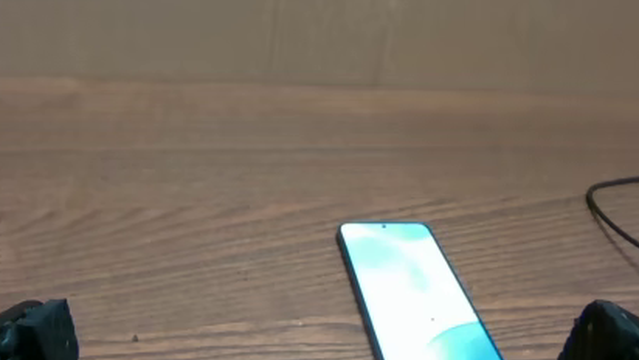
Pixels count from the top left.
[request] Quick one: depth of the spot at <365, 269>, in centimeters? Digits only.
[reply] 35.5
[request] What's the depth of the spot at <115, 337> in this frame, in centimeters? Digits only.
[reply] 28.4
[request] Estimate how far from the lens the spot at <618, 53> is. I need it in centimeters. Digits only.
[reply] 74.8
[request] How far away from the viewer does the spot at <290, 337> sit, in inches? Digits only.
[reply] 12.0
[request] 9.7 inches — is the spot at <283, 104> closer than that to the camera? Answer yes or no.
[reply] no
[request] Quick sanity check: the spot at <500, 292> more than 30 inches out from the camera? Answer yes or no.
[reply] no
